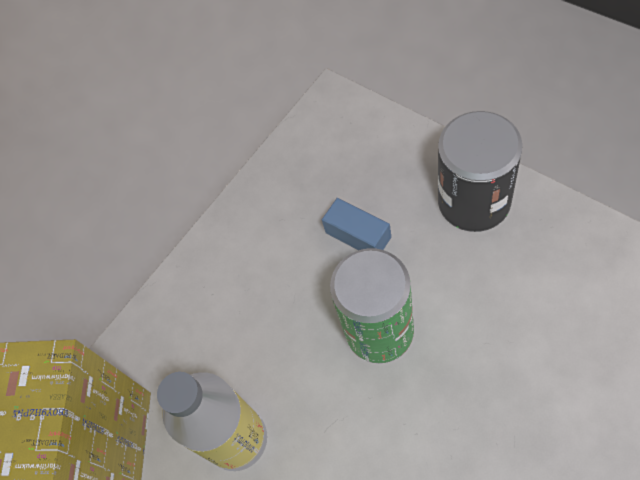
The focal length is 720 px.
How far is the bottle seen at (211, 420) located from pixel (293, 225)? Round it.
=> about 11in
How far is the block seen at (356, 226) located from the can seen at (374, 304)? Round it.
=> about 6in
How far is pixel (171, 416) located from pixel (213, 208)? Round it.
=> about 12in
How far is pixel (184, 418) located from pixel (161, 30)? Round it.
=> about 67in
